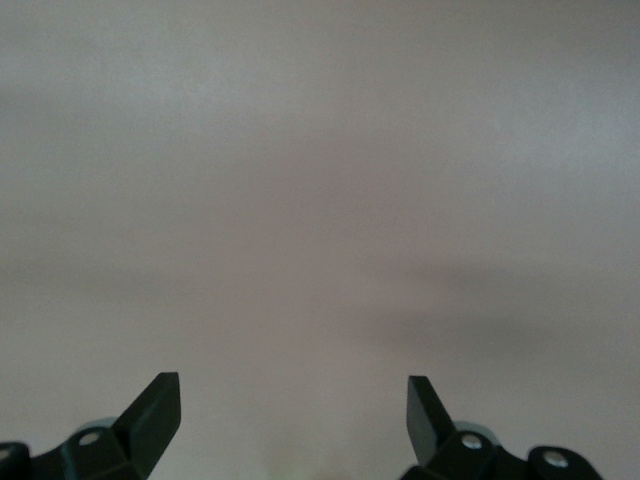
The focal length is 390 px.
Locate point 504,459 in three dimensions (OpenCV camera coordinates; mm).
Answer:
(49, 58, 103)

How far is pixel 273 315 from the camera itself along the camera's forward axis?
0.570 meters

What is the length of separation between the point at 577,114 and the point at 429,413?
536 millimetres

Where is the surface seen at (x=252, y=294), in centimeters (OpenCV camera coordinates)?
(-10.2, 7.7, 56.3)

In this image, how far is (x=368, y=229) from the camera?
540 mm

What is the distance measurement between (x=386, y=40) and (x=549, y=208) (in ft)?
1.033

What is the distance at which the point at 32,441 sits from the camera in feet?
2.046

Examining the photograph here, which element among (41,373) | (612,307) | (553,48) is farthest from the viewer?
(41,373)

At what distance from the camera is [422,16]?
1.579 feet

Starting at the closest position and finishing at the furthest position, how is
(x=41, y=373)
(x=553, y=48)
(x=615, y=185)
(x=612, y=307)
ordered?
(x=553, y=48) → (x=615, y=185) → (x=612, y=307) → (x=41, y=373)

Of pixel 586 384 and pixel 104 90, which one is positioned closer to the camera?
pixel 104 90

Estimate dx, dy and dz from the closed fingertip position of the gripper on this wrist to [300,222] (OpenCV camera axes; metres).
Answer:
(-0.020, -0.086, 0.375)

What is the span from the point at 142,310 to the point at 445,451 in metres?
0.561

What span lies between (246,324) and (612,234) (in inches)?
21.09

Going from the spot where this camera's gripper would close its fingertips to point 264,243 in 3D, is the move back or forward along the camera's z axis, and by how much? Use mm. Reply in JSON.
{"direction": "forward", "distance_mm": 382}

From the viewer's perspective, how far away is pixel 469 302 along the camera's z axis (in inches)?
22.02

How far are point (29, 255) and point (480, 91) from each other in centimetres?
66.9

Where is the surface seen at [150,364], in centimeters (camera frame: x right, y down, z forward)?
(-26.4, 18.9, 59.1)

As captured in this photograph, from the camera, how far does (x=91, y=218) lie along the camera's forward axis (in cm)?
54.3

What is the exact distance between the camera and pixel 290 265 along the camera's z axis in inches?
21.76

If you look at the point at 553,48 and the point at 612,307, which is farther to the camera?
the point at 612,307

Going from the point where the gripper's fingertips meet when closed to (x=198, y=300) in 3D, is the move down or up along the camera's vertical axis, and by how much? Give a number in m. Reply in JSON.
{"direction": "down", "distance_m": 0.027}

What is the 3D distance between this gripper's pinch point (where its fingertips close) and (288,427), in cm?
50.6

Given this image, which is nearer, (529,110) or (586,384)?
(529,110)

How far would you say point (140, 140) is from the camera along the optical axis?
0.518 m

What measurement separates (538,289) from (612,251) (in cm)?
11.3

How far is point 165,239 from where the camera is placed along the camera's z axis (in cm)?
54.8
